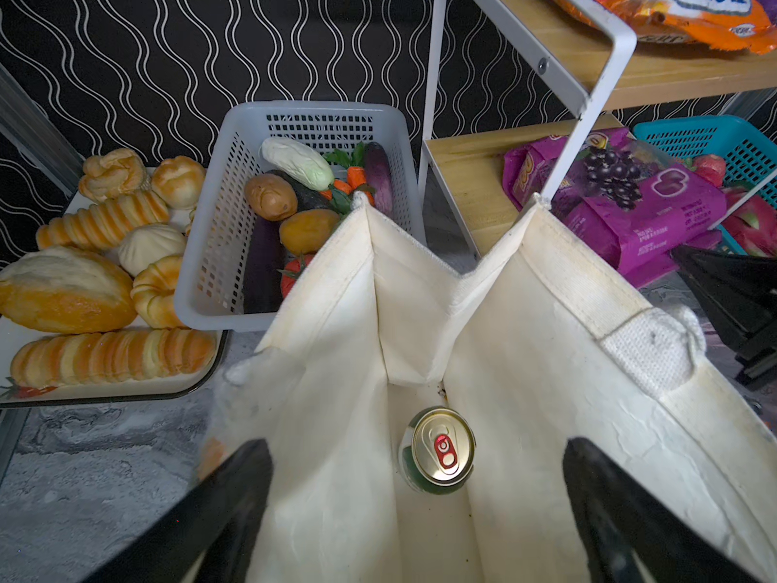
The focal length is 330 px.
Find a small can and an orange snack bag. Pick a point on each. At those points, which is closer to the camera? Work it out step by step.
Small can: pixel (438, 442), depth ≈ 27.6 cm
Orange snack bag: pixel (730, 25), depth ≈ 17.7 cm
Compare the depths: 17.7 < 27.6
Closer: orange snack bag
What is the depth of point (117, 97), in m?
0.454
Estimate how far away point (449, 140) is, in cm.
40.1
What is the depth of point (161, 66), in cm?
43.7
